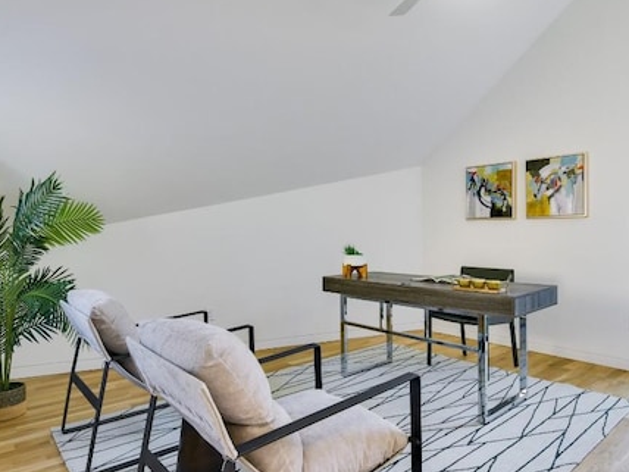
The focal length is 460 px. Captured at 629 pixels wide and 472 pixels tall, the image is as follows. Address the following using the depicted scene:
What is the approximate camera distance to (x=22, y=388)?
307 cm

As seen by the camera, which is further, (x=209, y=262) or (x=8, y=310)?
(x=209, y=262)

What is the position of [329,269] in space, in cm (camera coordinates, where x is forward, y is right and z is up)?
(474, 17, -34)

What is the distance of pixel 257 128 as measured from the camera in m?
3.49

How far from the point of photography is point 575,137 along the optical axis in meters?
3.62

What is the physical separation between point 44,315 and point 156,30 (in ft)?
5.89

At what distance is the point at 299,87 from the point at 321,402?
2.18m

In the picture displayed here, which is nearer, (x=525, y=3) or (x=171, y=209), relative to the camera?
(x=525, y=3)

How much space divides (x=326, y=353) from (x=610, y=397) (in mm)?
2253

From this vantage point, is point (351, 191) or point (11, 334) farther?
point (351, 191)

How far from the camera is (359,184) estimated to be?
4808 mm

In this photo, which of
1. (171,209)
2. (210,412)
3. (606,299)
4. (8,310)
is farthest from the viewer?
(171,209)

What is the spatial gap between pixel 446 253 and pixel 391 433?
3317mm

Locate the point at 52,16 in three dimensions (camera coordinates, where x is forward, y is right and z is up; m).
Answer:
(2.29, -1.22, 1.03)

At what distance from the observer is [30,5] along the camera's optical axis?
2213 millimetres

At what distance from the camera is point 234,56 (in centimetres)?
284

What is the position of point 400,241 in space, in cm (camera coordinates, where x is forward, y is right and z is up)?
(496, 94, -6)

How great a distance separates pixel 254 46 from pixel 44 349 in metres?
2.82

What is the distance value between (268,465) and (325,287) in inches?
86.5

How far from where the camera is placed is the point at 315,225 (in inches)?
184

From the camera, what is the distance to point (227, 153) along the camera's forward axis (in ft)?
11.9

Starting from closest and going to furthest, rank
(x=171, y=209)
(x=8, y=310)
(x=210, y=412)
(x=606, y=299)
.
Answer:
(x=210, y=412), (x=8, y=310), (x=606, y=299), (x=171, y=209)

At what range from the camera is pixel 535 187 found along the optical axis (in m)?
3.89
